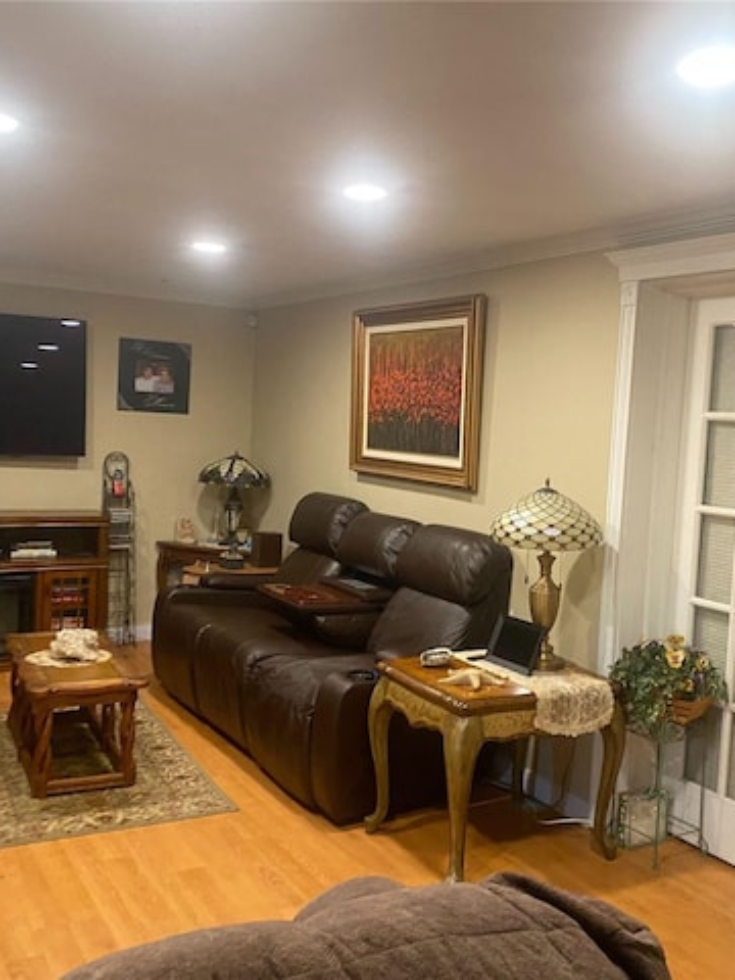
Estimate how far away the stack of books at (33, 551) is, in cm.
547.7
